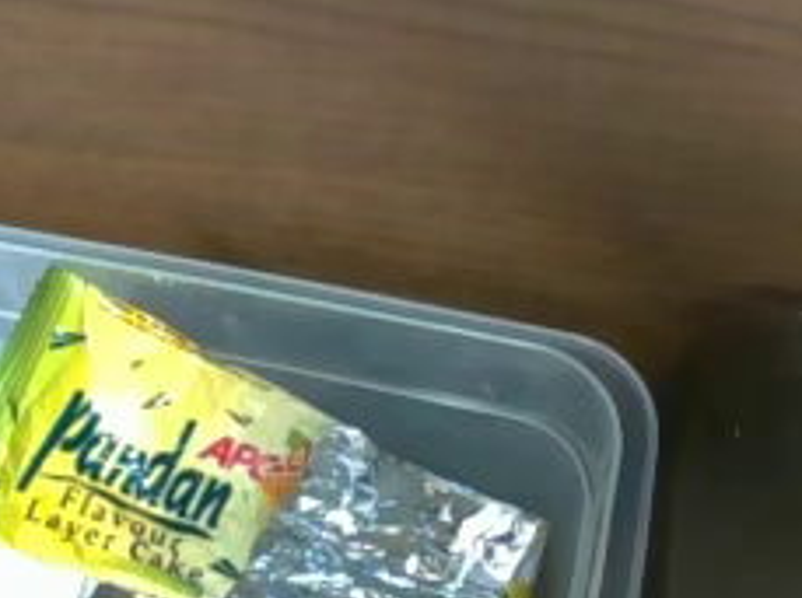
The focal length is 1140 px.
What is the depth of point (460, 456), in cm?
25.9
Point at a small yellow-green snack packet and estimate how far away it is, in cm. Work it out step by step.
Location: (124, 463)
Edge pixels: (68, 560), (190, 343)
Span in the image = √((190 - 68)² + (560 - 343)²) = 249 px
True span ≈ 5.1 cm
Depth = focal length × true span / span in the image = 1140 × 5.1 / 249 = 23.3 cm
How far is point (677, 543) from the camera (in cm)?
30.1
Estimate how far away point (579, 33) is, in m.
0.372
